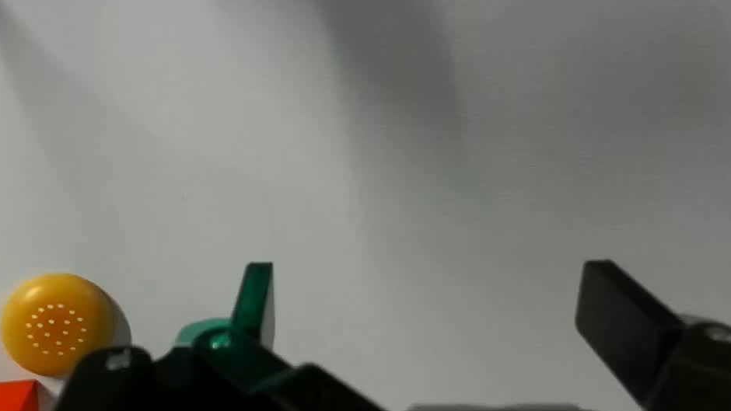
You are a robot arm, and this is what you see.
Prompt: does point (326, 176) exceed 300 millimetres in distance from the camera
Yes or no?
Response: yes

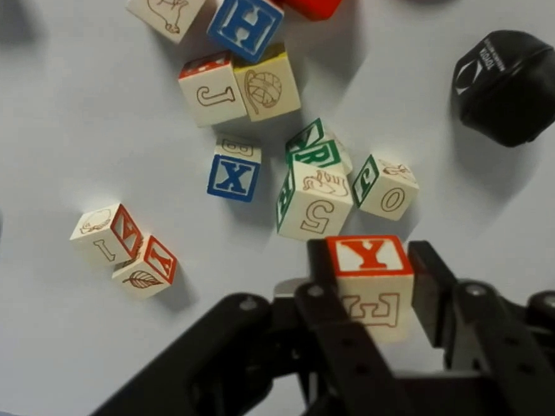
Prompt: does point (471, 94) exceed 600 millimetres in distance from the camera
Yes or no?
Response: no

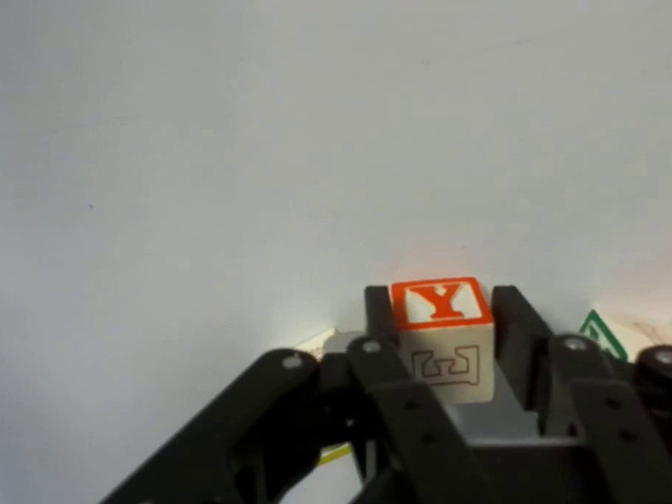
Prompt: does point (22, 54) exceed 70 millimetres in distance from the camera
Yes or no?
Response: yes

